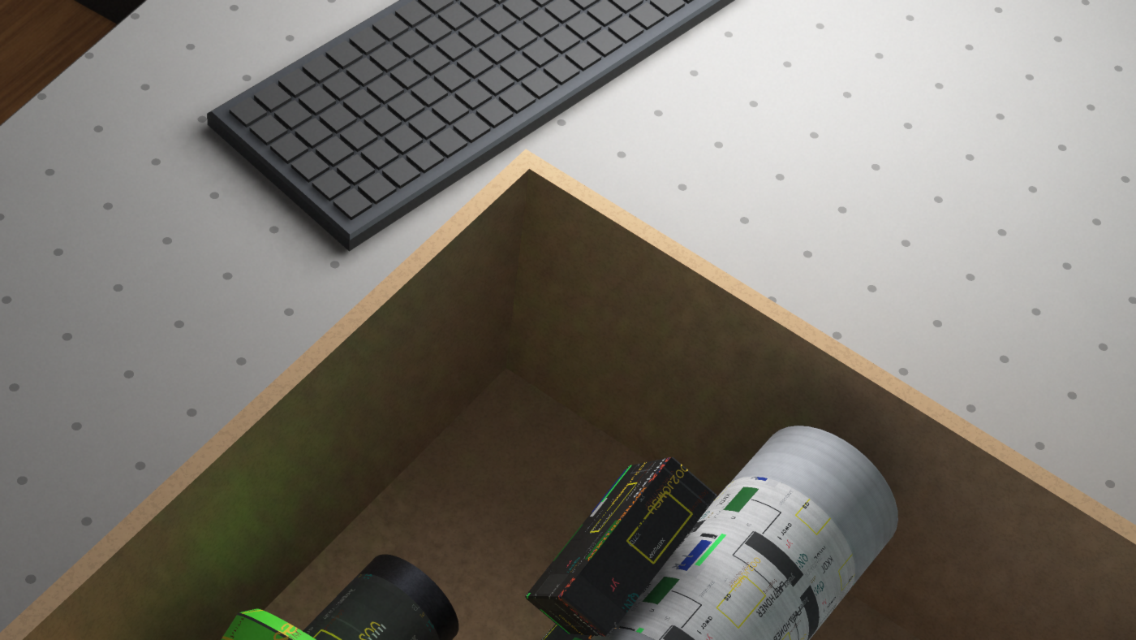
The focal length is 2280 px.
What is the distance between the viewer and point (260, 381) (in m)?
1.267

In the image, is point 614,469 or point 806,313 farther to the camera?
point 806,313

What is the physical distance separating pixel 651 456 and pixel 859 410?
0.561 feet

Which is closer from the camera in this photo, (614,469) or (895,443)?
(895,443)

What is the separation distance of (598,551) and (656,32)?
0.524m

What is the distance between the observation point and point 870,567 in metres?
1.186

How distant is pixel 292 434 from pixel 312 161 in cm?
30.4

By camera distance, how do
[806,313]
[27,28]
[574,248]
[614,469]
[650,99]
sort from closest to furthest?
[574,248]
[614,469]
[806,313]
[650,99]
[27,28]

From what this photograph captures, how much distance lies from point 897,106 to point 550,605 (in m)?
0.531

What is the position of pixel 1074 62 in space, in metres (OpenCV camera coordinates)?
(0.329, -0.167, 1.485)

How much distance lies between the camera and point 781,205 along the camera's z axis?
1.384 metres

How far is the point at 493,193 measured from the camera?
1142 millimetres

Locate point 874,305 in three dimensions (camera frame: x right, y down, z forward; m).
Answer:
(0.180, -0.008, 1.342)

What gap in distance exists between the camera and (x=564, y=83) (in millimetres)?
1411

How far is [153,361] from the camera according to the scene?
1.269 meters

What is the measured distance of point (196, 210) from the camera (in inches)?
52.74

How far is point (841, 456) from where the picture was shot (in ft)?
3.543
